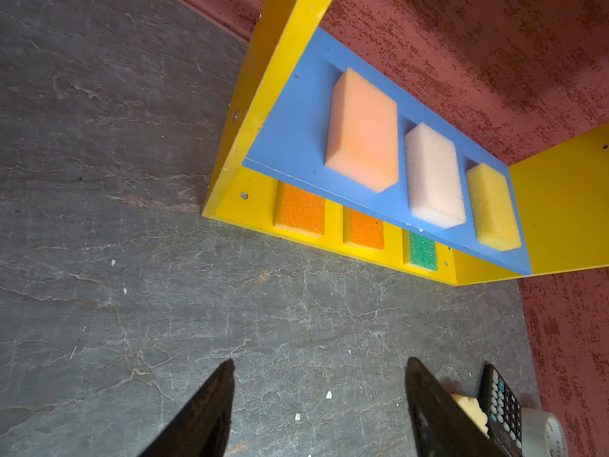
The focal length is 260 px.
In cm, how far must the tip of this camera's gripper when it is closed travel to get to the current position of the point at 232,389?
3.2

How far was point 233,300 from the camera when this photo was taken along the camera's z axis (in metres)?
0.314

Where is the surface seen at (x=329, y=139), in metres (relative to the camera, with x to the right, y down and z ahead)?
(0.025, -0.082, 0.253)

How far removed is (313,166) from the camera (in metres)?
0.241

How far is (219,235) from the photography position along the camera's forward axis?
1.073ft

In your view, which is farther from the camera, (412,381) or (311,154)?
(311,154)

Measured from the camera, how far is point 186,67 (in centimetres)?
37.0

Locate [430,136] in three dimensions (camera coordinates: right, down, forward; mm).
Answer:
(156, -106, 308)

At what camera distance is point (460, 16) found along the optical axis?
1.216 feet

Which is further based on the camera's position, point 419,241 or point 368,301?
point 419,241

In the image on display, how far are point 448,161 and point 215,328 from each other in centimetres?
33.6

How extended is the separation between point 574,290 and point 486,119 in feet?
1.569

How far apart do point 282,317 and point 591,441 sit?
2.498 ft

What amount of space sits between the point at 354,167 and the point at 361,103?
0.064m

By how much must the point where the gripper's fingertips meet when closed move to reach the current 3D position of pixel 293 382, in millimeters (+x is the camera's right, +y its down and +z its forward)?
(-18, 128, 226)

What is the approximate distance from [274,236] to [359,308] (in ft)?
0.557

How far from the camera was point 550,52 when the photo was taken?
1.282 feet

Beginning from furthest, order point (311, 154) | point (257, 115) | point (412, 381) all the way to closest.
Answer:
point (311, 154), point (257, 115), point (412, 381)

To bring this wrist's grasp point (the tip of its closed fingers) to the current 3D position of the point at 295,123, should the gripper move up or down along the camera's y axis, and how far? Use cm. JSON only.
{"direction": "up", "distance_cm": 14.3}

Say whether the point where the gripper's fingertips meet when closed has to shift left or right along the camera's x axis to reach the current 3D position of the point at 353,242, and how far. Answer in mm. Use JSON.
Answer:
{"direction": "right", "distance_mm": 71}

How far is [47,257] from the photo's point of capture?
249mm

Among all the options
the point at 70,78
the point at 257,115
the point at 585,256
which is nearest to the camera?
the point at 257,115

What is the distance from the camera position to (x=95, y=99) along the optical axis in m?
0.304

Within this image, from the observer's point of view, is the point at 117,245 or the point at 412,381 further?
the point at 117,245

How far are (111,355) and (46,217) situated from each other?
135 mm

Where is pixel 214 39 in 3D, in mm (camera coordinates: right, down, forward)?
(-137, -274, 406)

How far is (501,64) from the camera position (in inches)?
16.49
